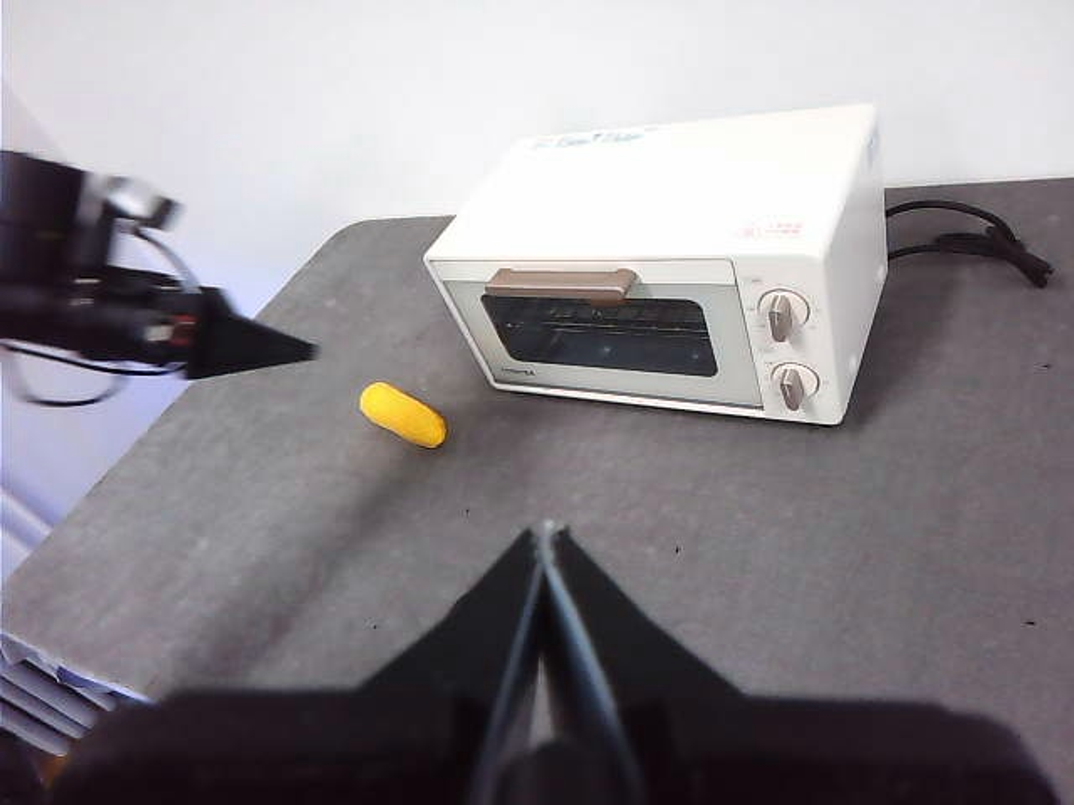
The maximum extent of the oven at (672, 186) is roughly 41.2 centimetres.
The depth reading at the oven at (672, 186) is 64.2 centimetres.
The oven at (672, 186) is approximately 26.7 centimetres in width.
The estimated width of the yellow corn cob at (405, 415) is 4.5 centimetres.
